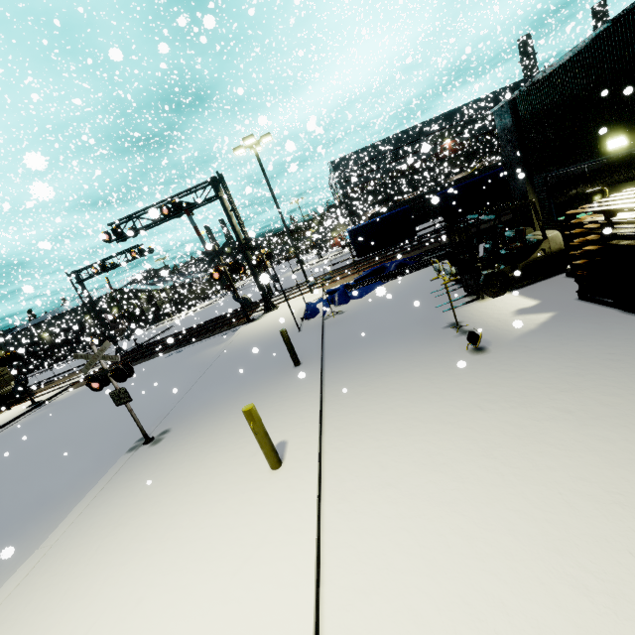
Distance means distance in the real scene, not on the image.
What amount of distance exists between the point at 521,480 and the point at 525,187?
10366mm

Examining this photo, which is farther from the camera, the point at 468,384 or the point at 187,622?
the point at 468,384

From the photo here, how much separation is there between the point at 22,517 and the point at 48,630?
5309 mm

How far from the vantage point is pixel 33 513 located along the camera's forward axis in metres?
7.58

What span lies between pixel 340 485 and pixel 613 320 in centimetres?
571

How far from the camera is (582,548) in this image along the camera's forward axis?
2.79 meters

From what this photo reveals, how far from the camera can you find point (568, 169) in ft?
29.4

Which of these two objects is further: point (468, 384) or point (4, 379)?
point (4, 379)

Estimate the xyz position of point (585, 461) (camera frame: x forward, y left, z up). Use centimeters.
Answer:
(350, -296, -159)

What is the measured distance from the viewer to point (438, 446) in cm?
452

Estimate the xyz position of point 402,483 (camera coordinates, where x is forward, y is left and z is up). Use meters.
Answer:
(4.16, -1.11, -2.18)

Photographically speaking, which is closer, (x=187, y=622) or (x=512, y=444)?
(x=187, y=622)

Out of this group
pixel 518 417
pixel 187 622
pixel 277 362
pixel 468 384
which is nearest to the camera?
pixel 187 622

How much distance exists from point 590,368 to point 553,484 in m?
2.41

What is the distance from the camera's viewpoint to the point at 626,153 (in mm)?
7230

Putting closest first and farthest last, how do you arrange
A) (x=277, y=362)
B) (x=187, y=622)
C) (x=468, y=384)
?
(x=187, y=622) → (x=468, y=384) → (x=277, y=362)

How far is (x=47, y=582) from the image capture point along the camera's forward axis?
4.73 meters

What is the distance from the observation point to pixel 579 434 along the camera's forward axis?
386cm

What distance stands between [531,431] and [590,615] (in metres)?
2.09

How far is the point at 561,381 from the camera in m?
4.83

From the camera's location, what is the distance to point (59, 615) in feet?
13.4

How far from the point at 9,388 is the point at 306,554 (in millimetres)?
33485

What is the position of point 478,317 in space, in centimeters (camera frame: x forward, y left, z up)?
(815, -414, 1)
